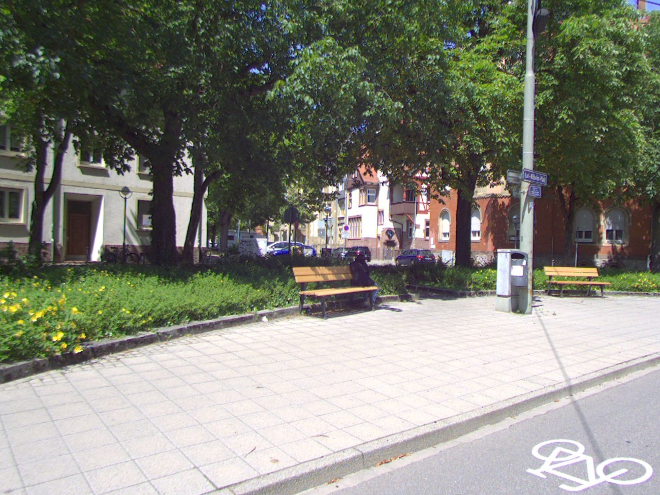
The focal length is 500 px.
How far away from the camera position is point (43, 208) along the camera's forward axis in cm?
2438

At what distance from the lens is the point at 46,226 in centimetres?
2449

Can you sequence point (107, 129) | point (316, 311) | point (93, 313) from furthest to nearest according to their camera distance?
point (107, 129) → point (316, 311) → point (93, 313)

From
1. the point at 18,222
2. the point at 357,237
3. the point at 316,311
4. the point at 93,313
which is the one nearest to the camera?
the point at 93,313

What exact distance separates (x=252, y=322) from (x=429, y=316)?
3455 millimetres

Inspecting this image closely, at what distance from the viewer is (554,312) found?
35.8 ft

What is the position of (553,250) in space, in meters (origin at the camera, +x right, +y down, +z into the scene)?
(15.88, 0.21, 35.72)

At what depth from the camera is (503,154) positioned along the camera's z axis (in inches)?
632

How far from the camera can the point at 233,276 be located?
30.5ft

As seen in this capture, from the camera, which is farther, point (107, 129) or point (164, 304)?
point (107, 129)

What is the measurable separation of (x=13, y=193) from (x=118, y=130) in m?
16.0

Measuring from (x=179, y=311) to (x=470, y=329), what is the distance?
4.59m

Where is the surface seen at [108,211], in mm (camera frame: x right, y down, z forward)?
(-11619, -1805, 26605)

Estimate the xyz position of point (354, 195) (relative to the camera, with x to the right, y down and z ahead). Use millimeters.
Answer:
(3154, -6308, 64093)

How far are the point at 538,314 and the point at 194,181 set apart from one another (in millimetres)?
18973

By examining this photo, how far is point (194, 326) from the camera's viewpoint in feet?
22.5

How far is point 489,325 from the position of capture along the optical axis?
29.0 feet

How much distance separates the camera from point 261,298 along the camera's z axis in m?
8.76

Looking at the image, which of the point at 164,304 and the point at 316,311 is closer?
the point at 164,304

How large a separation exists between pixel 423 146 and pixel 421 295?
12.0 feet

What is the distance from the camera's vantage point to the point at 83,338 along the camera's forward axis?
5623mm

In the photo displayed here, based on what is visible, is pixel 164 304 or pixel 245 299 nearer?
pixel 164 304

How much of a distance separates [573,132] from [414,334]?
1136cm
